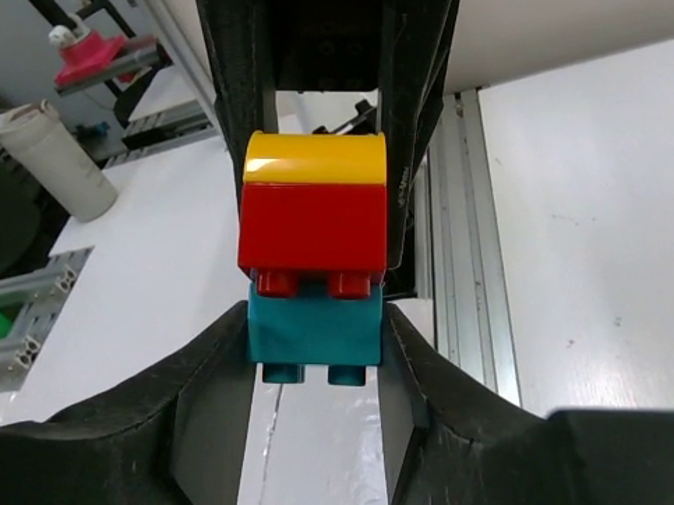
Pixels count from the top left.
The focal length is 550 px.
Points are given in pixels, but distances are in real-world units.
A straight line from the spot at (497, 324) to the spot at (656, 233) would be 6.4 inches long.
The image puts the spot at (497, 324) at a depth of 19.1 inches.
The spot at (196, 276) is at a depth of 26.8 inches.
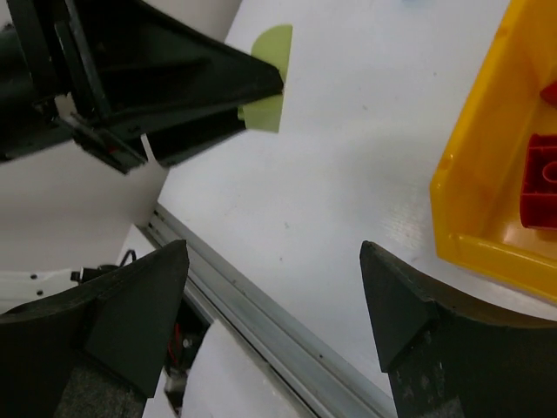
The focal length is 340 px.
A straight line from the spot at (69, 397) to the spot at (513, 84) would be 10.9 inches long.
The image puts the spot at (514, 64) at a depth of 8.6 inches.
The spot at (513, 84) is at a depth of 8.8 inches.
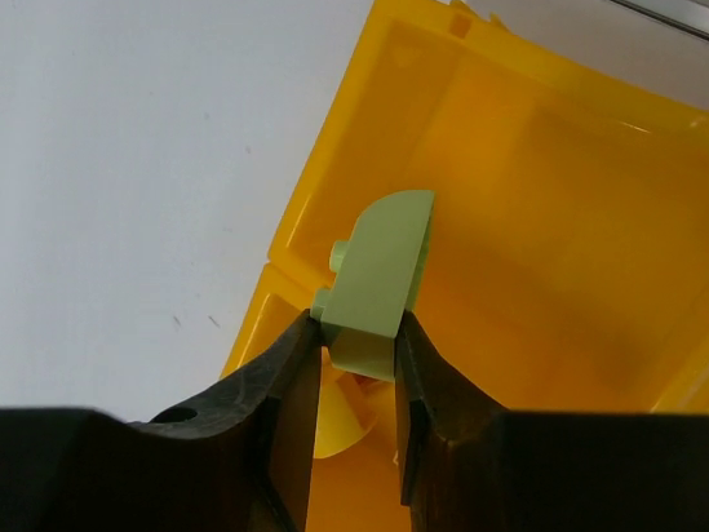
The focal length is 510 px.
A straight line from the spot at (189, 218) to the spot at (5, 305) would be 10.4 inches long.
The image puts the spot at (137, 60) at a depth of 13.8 inches.
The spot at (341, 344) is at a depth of 5.5 inches.
